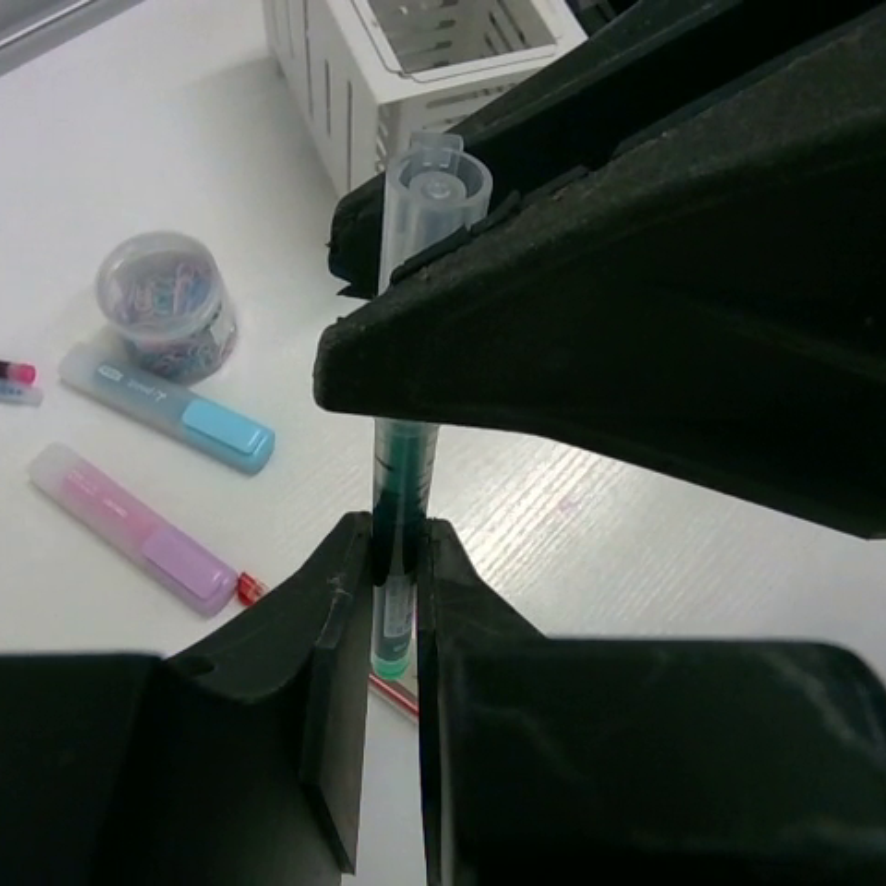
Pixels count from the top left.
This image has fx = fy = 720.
Prompt: From end to end, how long is the highlighter near [154, 401]? I need it in cm. Tell me briefly.
Response: 12.1 cm or so.

Prompt: I'd like to know the width of the highlighter near [154, 401]. I need it in cm. Tell me briefly.
Response: 2.3 cm or so.

Prompt: How far does the camera sit from the highlighter near [154, 401]? I need it in cm. Tell me briefly.
Response: Approximately 36.5 cm.

